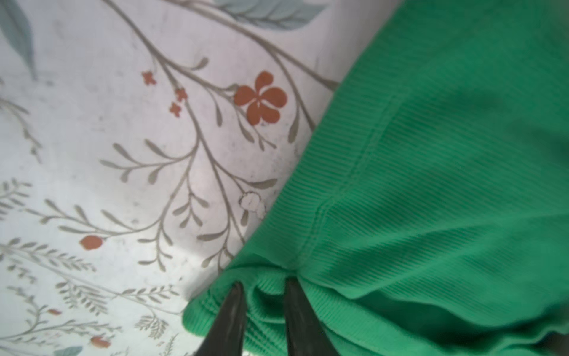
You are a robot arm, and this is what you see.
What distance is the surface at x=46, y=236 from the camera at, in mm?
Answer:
87 mm
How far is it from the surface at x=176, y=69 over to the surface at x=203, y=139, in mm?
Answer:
21 mm
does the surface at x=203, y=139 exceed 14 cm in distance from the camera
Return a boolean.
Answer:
false
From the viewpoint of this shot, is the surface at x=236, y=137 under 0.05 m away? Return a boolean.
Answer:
false
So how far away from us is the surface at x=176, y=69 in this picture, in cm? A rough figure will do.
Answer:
6 cm
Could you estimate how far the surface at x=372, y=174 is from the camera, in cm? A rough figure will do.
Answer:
7 cm
